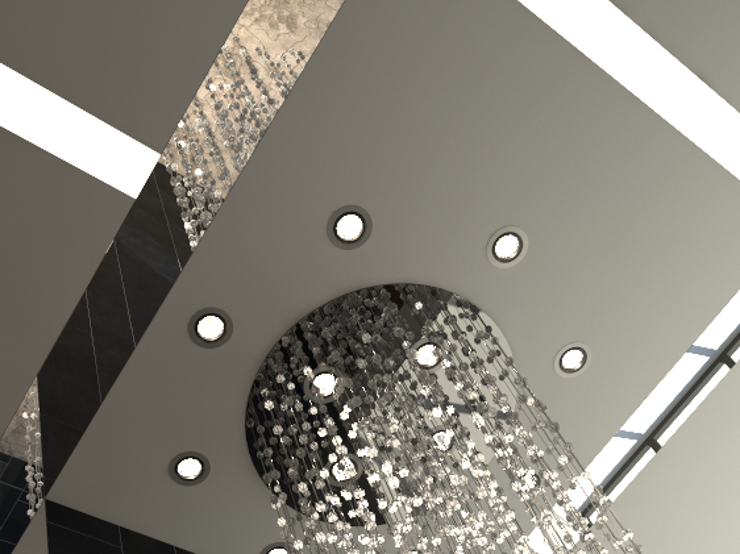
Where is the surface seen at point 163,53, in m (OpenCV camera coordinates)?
(-0.73, -0.77, 4.40)

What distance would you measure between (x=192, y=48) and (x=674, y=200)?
2.17 metres

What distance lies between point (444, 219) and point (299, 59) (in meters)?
0.90

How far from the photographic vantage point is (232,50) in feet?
14.6

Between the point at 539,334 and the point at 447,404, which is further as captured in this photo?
the point at 539,334

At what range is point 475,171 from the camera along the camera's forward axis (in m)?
4.90

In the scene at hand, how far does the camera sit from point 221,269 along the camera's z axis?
4.80 metres

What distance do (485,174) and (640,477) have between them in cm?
196

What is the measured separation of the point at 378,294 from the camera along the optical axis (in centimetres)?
502

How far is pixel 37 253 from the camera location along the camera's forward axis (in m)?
4.58

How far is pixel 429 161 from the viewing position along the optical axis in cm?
483

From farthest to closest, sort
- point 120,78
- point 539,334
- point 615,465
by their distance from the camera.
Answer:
point 615,465
point 539,334
point 120,78

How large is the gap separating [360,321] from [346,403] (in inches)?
21.7

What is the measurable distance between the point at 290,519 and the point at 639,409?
212 cm

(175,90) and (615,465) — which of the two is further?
(615,465)

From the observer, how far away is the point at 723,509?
242 inches

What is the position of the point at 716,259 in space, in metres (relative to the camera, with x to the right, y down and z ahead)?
(1.60, -0.07, 5.40)

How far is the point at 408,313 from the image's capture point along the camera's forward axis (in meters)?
5.10

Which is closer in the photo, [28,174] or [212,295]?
[28,174]

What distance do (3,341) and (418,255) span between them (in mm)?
1748

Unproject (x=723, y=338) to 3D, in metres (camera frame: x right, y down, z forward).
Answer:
(1.72, 0.30, 5.61)

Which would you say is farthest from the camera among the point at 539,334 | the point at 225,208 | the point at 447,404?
the point at 539,334

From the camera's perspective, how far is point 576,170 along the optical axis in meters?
5.02
